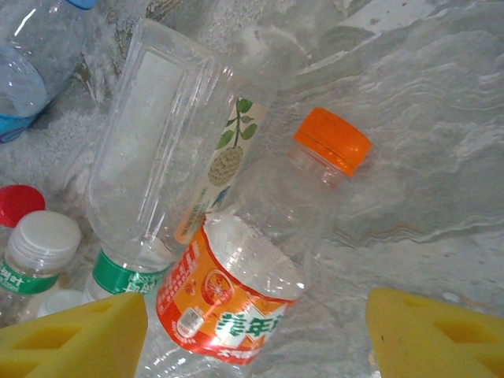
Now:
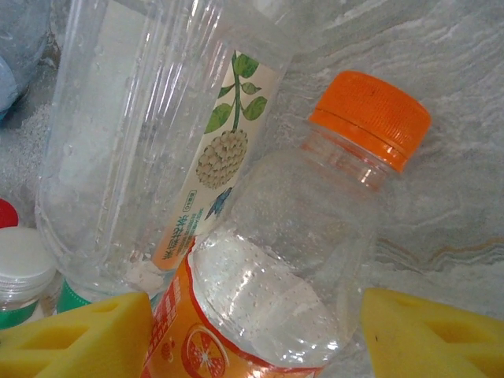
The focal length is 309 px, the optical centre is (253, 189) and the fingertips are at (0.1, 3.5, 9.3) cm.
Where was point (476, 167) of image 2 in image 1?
[390, 176]
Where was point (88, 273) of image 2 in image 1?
[126, 243]
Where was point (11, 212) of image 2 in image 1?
[39, 198]
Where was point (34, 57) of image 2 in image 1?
[68, 73]
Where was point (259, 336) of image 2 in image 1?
[253, 277]
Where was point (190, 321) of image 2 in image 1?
[208, 267]
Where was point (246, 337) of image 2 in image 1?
[245, 277]
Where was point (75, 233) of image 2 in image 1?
[118, 214]
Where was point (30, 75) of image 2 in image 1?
[61, 87]
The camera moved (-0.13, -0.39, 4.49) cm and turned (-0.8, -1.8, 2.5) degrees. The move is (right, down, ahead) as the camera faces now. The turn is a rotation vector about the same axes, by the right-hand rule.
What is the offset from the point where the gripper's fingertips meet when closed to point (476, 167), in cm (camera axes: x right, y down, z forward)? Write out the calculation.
In image 1: (390, 176)
Lens distortion: small
Corrected for the turn = (390, 176) rotated by (0.8, 1.8, -2.5) degrees = (401, 165)
Parallax in x = 401 − 476 = -75 px
Pixels from centre = 401 − 253 = 148 px
Depth = (focal length × move right − pixels from centre × move ahead) ÷ parallax = (309 × (-0.13) − 148 × 4.49) ÷ (-75) = (-40.17 − 664.52) ÷ (-75) = -704.69 ÷ (-75) = 9.4 cm
Right of the camera = (x − centre x) × depth ÷ focal length = (476 − 253) × 9.4 ÷ 309 = 6.8 cm
Down from the camera = (y − centre y) × depth ÷ focal length = (167 − 189) × 9.4 ÷ 309 = -0.7 cm
From the fingertips = (right, down, depth) − fingertips = (6.8, -0.7, 9.4) − (0.1, 3.5, 9.3) = (6.7, -4.2, 0.1) cm
Between the fingers? no
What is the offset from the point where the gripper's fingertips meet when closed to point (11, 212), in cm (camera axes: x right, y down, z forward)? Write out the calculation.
In image 1: (39, 198)
Lens distortion: small
Corrected for the turn = (39, 198) rotated by (0.8, 1.8, -2.5) degrees = (54, 202)
Parallax in x = 54 − 11 = 43 px
Pixels from centre = 54 − 253 = -199 px
Depth = (focal length × move right − pixels from centre × move ahead) ÷ parallax = (309 × (-0.13) − (-199) × 4.49) ÷ 43 = (-40.17 − (-893.51)) ÷ 43 = 853.34 ÷ 43 = 19.8 cm
Right of the camera ≈ -15.7 cm
Down from the camera ≈ 1.5 cm
From the fingertips = (right, down, depth) − fingertips = (-15.7, 1.5, 19.8) − (0.1, 3.5, 9.3) = (-15.8, -2.0, 10.5) cm
Between the fingers? no
